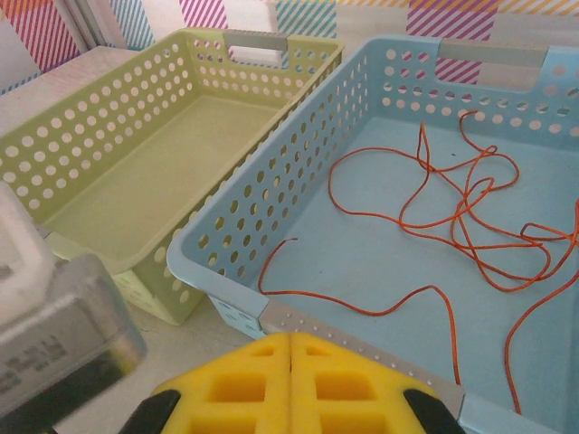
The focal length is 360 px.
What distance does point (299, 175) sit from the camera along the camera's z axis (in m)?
0.277

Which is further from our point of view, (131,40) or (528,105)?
(131,40)

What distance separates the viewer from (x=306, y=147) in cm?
27.7

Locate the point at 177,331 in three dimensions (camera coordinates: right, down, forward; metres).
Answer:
(-0.073, 0.076, 0.239)

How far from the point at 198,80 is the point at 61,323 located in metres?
0.424

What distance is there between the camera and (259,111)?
1.358 feet

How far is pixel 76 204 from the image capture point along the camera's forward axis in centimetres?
34.1

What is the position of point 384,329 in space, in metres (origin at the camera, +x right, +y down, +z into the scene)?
(0.061, 0.069, 0.220)

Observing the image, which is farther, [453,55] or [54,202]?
[54,202]

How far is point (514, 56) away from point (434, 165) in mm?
102

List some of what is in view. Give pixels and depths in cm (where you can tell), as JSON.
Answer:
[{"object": "blue basket", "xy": [298, 171], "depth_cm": 27.3}, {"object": "long orange cable", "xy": [452, 217]}, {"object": "green basket", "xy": [181, 171], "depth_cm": 35.7}]

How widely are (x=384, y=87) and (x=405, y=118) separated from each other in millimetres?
38

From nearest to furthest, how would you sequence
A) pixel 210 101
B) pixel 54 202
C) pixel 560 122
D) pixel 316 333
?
pixel 316 333, pixel 560 122, pixel 54 202, pixel 210 101

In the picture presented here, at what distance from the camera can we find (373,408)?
2.30 inches

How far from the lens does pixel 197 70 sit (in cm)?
43.5

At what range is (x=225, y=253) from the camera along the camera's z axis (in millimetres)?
218

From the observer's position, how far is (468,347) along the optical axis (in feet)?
0.676

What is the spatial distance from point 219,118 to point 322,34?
0.180 meters
